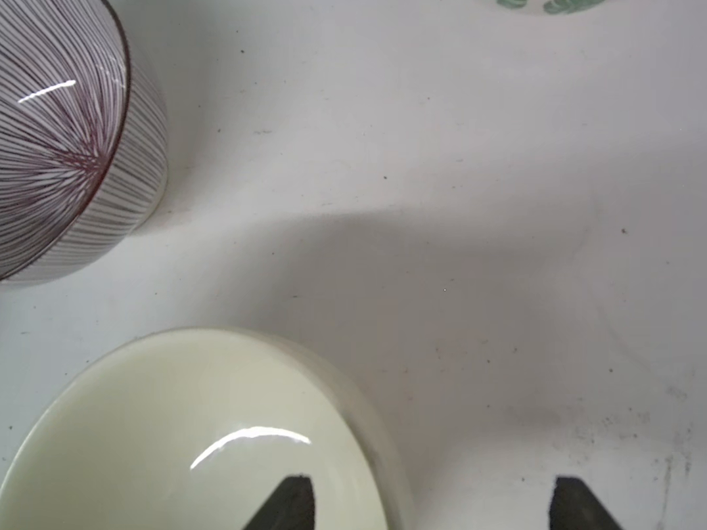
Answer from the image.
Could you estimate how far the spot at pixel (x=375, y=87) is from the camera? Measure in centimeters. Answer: 19.0
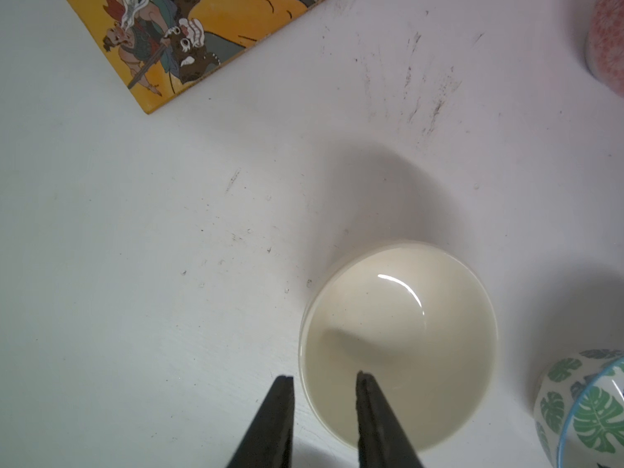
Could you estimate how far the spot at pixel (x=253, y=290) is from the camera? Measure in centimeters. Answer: 20.5
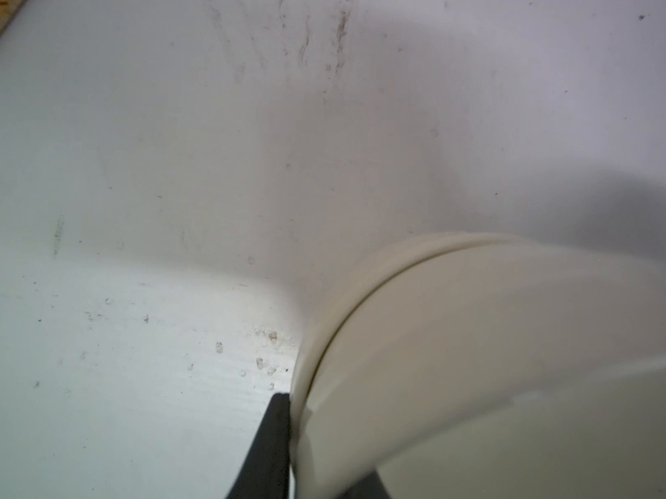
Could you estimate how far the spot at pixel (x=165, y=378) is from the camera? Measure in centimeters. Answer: 13.4
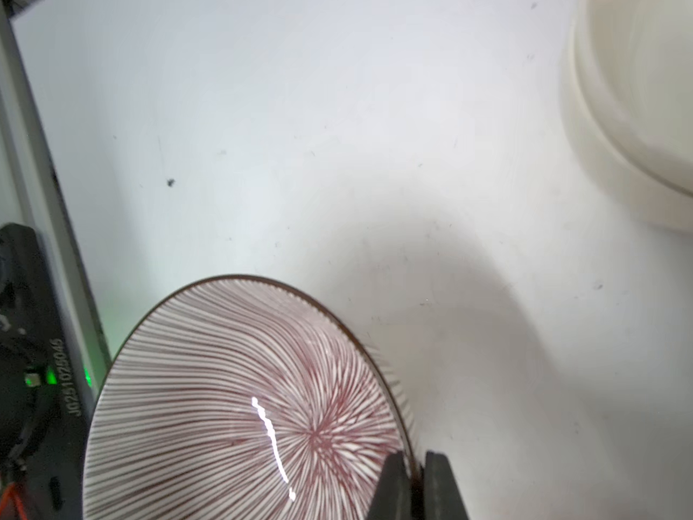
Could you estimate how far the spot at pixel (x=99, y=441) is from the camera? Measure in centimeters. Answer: 13.1
